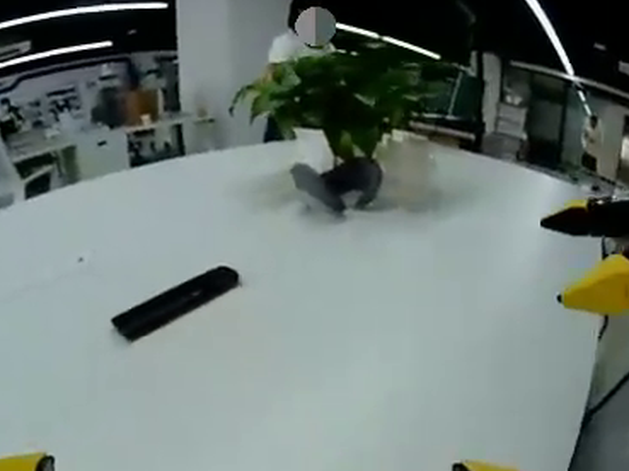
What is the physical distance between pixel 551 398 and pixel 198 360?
12.76 inches

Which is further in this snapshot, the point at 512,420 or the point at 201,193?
the point at 201,193

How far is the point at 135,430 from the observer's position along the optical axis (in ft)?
0.693

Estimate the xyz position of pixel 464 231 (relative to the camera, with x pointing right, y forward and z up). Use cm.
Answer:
(26.0, 58.7, 1.3)

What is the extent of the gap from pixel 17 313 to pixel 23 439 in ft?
0.679

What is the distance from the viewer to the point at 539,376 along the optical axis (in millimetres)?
278

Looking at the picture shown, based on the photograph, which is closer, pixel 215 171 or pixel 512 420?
pixel 512 420

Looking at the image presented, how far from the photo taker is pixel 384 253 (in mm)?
494

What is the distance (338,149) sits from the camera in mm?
695

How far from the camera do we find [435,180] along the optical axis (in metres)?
0.889

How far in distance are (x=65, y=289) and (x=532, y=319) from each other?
57.4 centimetres

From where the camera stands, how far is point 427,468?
0.200 m

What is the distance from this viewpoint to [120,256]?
459 mm

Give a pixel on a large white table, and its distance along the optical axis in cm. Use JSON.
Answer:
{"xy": [258, 424], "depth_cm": 23.2}

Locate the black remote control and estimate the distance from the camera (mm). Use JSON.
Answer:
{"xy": [176, 302], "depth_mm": 348}

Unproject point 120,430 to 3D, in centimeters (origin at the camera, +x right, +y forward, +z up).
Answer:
(-14.0, 20.9, -14.2)

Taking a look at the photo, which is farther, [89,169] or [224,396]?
[89,169]

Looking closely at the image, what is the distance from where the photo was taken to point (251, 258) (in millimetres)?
462

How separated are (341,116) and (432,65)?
0.266 metres
